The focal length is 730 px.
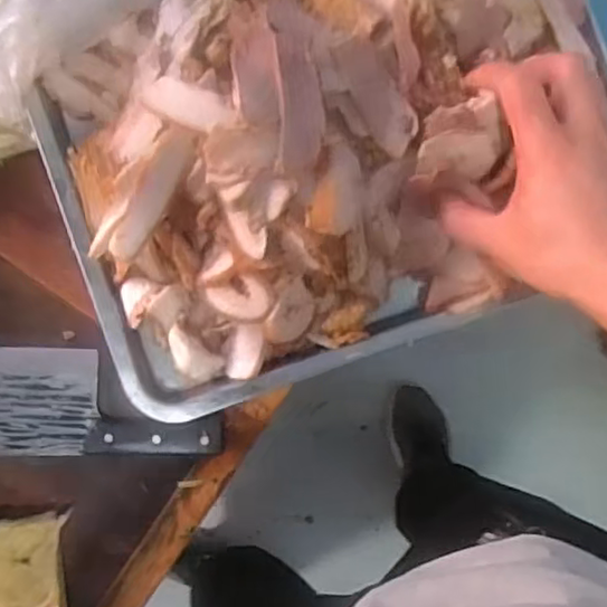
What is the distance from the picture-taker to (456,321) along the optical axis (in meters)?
0.505

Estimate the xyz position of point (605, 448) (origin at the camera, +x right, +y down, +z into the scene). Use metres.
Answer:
(0.608, 0.299, 1.545)

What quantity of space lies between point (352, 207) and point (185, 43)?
0.494 feet

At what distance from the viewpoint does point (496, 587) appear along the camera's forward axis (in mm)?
492

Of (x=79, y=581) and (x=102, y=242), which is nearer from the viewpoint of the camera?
(x=102, y=242)

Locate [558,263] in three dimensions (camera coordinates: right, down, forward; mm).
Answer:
(144, -22, 440)

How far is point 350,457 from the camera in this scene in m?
1.499

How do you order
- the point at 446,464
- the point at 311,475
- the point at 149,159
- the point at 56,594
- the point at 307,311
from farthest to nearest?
the point at 311,475 > the point at 446,464 > the point at 56,594 > the point at 307,311 > the point at 149,159

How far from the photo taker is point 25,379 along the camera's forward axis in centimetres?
62.5

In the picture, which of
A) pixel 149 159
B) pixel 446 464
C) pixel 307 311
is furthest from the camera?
pixel 446 464

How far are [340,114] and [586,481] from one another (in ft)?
4.279

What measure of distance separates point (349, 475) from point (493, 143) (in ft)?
3.643

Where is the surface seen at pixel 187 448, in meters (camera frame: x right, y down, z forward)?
(-0.101, 0.127, 0.622)

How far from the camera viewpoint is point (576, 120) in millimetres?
450

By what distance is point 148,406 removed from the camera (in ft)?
1.636

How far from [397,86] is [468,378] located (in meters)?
1.136

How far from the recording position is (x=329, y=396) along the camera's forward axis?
1.517 metres

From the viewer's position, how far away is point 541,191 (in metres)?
0.444

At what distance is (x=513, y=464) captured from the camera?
1.569m

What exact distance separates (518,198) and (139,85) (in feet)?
0.798

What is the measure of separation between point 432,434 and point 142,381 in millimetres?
1041

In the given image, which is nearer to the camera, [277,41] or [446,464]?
[277,41]
